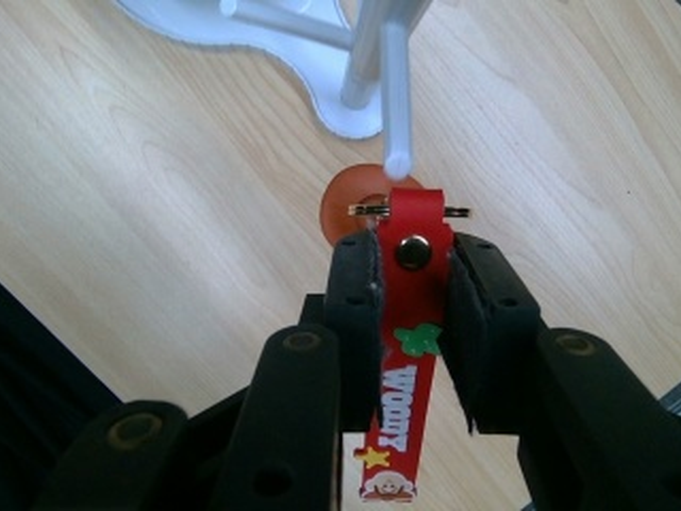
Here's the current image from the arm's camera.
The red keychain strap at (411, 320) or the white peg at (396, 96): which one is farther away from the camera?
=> The white peg
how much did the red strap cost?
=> i can't tell its price from the photo.
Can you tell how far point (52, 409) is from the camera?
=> 36.1 cm
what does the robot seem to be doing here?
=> it looks like it's trying to hang a red keychain strap on a peg of the white stand.
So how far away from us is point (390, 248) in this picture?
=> 9.2 cm
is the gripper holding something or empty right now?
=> holding something
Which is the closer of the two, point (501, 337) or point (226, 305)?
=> Point (501, 337)
